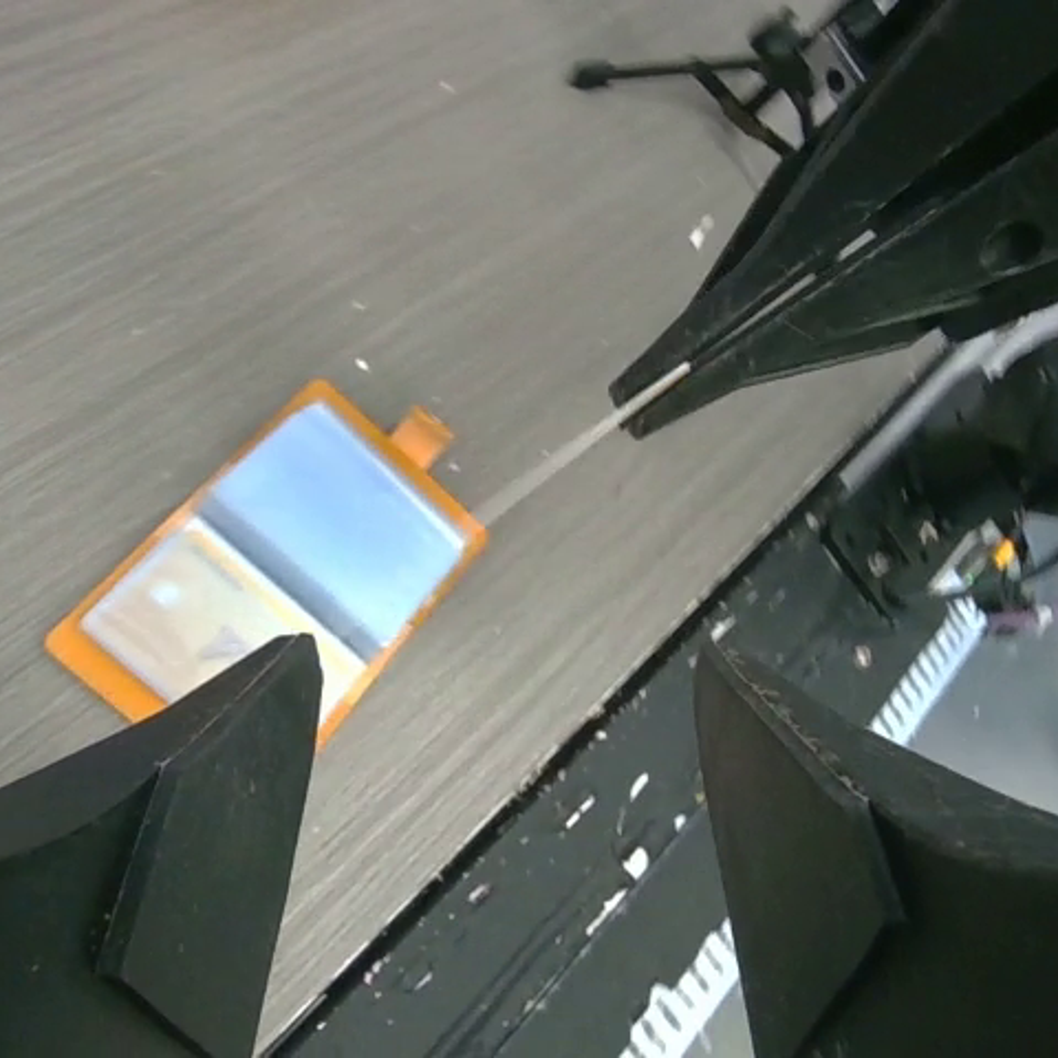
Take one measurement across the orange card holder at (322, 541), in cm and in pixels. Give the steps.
Actual span ≈ 10.4 cm
Edge pixels: (198, 490), (381, 673)
Apparent span = √((381 − 198)² + (673 − 490)²) = 259 px
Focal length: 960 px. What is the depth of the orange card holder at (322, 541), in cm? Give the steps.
Depth = focal length × actual span / apparent span = 960 × 10.4 / 259 = 38.5 cm
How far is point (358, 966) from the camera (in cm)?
36.7
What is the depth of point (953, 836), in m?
0.066
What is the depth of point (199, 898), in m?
0.093
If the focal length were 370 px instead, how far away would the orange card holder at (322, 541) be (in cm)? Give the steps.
Depth = focal length × actual span / apparent span = 370 × 10.4 / 259 = 14.9 cm
